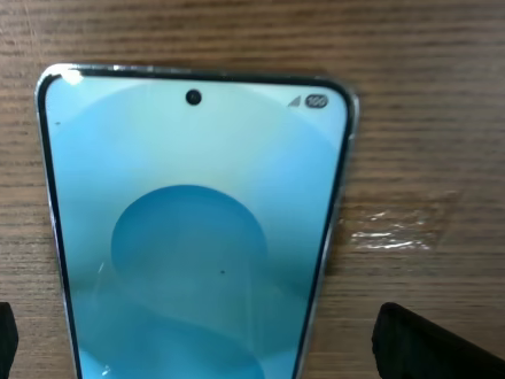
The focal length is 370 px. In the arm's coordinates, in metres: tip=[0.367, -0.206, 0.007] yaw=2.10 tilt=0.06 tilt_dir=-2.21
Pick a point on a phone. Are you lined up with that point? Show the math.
Phone: pixel (193, 352)
Where the gripper would land: (196, 298)
Error right in the image: about -0.001 m
Error up in the image: about -0.021 m
Image right, in the arm's axes = (cos(yaw), sin(yaw)) = (cos(2.10), sin(2.10)) = (-0.505, 0.863)
Image up, in the arm's axes = (-sin(yaw), cos(yaw)) = (-0.863, -0.505)
Move = error right * image right + error up * image up = -0.001 * (-0.505, 0.863) + (-0.021) * (-0.863, -0.505) = (0.019, 0.010) m
Target = tip + move = (0.367, -0.206) + (0.019, 0.010) = (0.386, -0.196) m
Distance to move = sqrt(0.019^2 + 0.010^2) = 0.021 m
Lined up (within 0.02 m)? 0.021 >= 0.02, so no
